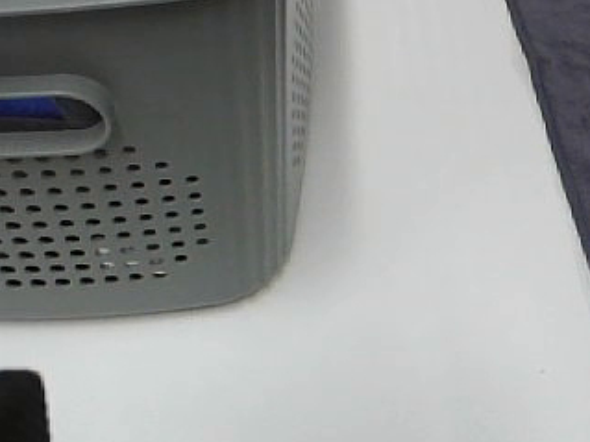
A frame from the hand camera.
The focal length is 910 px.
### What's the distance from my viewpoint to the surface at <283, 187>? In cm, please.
Around 40.3 cm

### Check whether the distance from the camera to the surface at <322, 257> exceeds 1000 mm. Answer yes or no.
No

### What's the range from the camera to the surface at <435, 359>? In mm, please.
Around 416 mm

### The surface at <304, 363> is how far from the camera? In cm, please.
Around 41.7 cm

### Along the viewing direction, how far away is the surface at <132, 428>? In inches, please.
Around 15.8 in

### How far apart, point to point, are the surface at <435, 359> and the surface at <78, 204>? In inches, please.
Around 6.8 in

